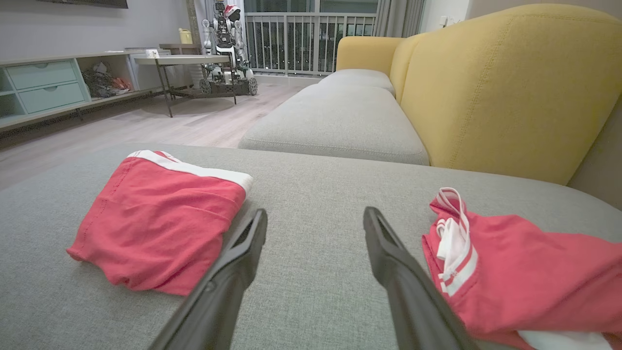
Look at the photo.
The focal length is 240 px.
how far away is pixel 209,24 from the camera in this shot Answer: 2617 mm
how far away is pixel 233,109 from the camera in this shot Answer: 2406 mm
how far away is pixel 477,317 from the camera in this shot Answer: 165 mm
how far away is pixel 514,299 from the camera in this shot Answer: 173 mm
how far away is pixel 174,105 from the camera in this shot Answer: 2503 mm
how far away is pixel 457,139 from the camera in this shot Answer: 581 mm
